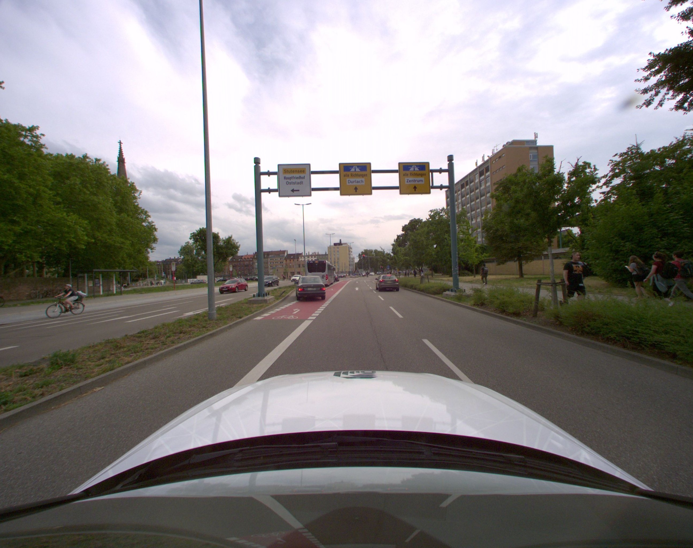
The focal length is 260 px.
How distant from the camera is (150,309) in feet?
49.5

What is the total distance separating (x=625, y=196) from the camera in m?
14.4

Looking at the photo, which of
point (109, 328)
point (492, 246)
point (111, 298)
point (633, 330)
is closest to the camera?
point (633, 330)

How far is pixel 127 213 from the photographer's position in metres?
39.4

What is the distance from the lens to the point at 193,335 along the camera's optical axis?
621cm

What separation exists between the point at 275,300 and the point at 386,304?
6292 millimetres

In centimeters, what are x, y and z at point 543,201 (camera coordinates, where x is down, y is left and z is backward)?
(-182, -499, -674)

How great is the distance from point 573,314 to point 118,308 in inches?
930

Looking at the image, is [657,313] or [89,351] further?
[89,351]

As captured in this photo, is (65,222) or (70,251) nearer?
(65,222)

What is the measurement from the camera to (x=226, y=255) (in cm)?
5283

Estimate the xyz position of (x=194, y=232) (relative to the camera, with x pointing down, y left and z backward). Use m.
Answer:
(-7.27, 29.31, -48.49)

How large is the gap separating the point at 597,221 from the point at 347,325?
16.0 m

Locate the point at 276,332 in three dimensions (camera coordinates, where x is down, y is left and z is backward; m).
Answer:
(1.56, 1.97, -6.85)

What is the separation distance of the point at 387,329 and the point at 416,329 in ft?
2.49

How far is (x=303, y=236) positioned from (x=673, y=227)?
1408 inches

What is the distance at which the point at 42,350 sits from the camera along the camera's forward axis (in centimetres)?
614

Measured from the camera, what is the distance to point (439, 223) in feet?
153

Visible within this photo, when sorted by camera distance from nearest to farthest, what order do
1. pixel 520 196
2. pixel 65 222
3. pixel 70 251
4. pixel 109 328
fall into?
1. pixel 520 196
2. pixel 109 328
3. pixel 65 222
4. pixel 70 251

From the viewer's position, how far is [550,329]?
6168 millimetres

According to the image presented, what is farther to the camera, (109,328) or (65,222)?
(65,222)

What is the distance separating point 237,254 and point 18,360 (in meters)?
50.8

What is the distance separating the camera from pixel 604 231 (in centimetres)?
1400
